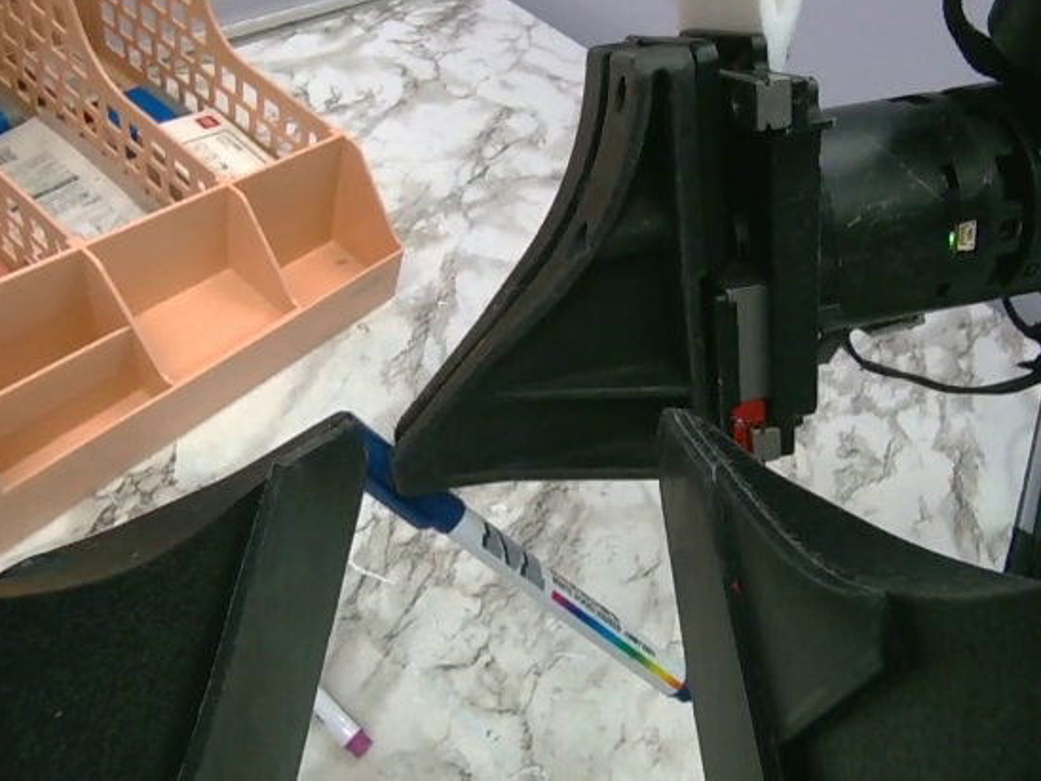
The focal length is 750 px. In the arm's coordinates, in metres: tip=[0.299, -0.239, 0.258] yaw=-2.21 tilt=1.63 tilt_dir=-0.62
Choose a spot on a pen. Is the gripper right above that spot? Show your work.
Pen: pixel (443, 514)
Going straight down, the gripper lands at: (380, 754)
Offset right in the picture ≈ -0.004 m
Offset up in the picture ≈ 0.013 m
Picture right, in the arm's axes = (cos(yaw), sin(yaw)) = (cos(-2.21), sin(-2.21)) = (-0.597, -0.803)
Picture up, in the arm's axes = (-sin(yaw), cos(yaw)) = (0.803, -0.597)
Move = offset right × picture right + offset up × picture up = -0.004 × (-0.597, -0.803) + 0.013 × (0.803, -0.597) = (0.013, -0.005) m
Goal = tip + move = (0.299, -0.239) + (0.013, -0.005) = (0.312, -0.244) m
Length of the move = √(0.013² + (-0.005)²) = 0.014 m
Lined up (within 0.02 m)? 0.014 < 0.02, so yes
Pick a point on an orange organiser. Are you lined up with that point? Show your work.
Orange organiser: pixel (92, 348)
Going straight down, the gripper lands at: (380, 754)
Offset right in the picture ≈ -0.157 m
Offset up in the picture ≈ 0.141 m
Picture right, in the arm's axes = (cos(yaw), sin(yaw)) = (cos(-2.21), sin(-2.21)) = (-0.597, -0.803)
Picture up, in the arm's axes = (-sin(yaw), cos(yaw)) = (0.803, -0.597)
Move = offset right × picture right + offset up × picture up = -0.157 × (-0.597, -0.803) + 0.141 × (0.803, -0.597) = (0.207, 0.042) m
Goal = tip + move = (0.299, -0.239) + (0.207, 0.042) = (0.506, -0.197) m
Length of the move = √(0.207² + 0.042²) = 0.211 m
Lined up (within 0.02 m)? 0.211 ≥ 0.02, so no
